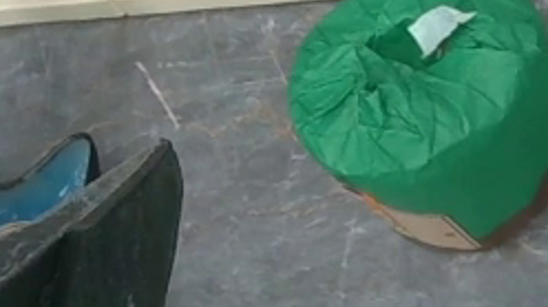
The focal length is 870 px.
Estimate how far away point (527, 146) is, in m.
0.397
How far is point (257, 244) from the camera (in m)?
0.502
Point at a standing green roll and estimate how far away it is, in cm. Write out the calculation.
Location: (431, 96)
Edges: (353, 189), (536, 6)
Apparent span = sqrt((536 - 353)**2 + (189 - 6)**2) = 259 px
Actual span ~ 11.5 cm
Distance from the camera = focal length * actual span / apparent span = 870 * 11.5 / 259 = 38.6 cm
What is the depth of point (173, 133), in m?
0.559
